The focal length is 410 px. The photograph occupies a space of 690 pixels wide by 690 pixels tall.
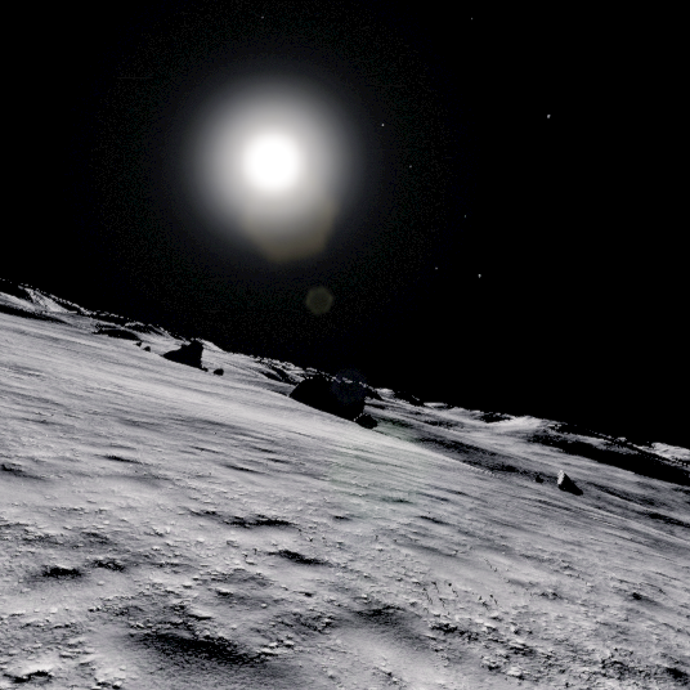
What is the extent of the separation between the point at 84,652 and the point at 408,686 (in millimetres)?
2169

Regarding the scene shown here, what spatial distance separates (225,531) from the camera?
4.91 metres

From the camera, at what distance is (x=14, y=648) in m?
2.39

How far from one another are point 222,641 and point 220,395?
106 feet

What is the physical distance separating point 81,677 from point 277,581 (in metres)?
1.93

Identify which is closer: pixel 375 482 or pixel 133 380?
pixel 375 482

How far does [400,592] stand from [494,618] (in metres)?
1.00

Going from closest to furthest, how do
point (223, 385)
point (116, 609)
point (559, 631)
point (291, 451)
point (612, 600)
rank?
1. point (116, 609)
2. point (559, 631)
3. point (612, 600)
4. point (291, 451)
5. point (223, 385)

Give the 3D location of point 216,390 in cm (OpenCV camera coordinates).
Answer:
(-1253, 457, 3971)

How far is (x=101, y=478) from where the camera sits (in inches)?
226

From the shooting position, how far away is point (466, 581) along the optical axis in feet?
17.2

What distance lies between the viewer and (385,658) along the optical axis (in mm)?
3234

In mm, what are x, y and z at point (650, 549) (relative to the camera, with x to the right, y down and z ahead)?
(9111, 6140, 12728)

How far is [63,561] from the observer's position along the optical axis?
3.40 meters

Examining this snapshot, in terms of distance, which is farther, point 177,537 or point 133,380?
point 133,380

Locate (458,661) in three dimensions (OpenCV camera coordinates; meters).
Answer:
(0.93, 2.61, 3.46)

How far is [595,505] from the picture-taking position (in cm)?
8158

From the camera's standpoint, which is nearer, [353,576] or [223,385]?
[353,576]

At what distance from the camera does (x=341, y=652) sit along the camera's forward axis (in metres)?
3.17

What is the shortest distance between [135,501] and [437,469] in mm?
15095

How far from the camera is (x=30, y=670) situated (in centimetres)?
227

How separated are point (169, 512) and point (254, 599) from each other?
2.02 m

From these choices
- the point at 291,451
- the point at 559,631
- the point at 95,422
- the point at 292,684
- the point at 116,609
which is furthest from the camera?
the point at 291,451
